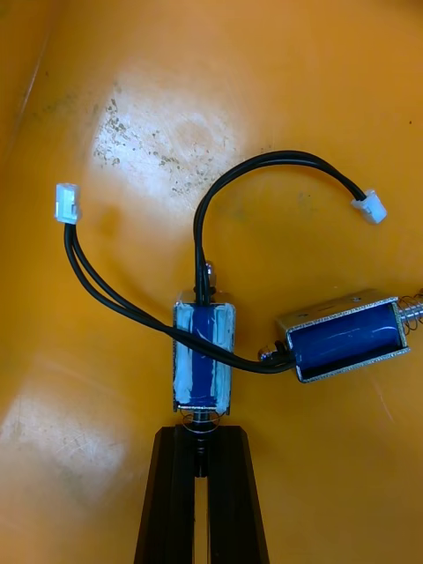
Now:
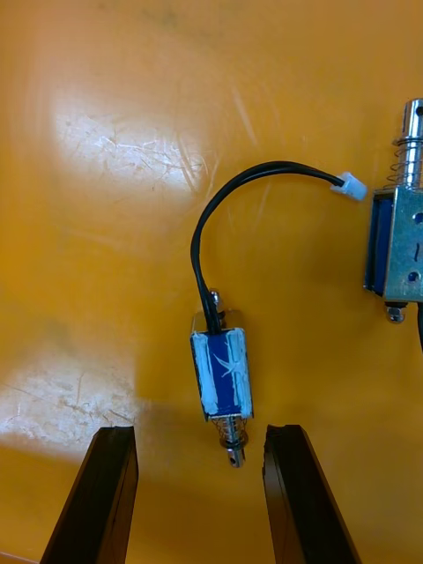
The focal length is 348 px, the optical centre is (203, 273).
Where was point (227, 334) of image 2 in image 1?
moved
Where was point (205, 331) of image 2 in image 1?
moved
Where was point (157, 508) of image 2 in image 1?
out of view
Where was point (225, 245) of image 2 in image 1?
[251, 426]
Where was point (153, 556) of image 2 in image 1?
out of view
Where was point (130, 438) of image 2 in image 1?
on the gripper
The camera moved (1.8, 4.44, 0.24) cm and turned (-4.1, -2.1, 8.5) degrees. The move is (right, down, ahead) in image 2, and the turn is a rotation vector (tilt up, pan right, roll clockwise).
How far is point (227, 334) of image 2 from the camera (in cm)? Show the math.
Match in image 1: it moved, so can't triangulate
Depth by eye ~ 9.7 cm
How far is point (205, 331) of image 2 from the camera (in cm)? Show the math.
Match in image 1: it moved, so can't triangulate
Depth by eye ~ 10.0 cm
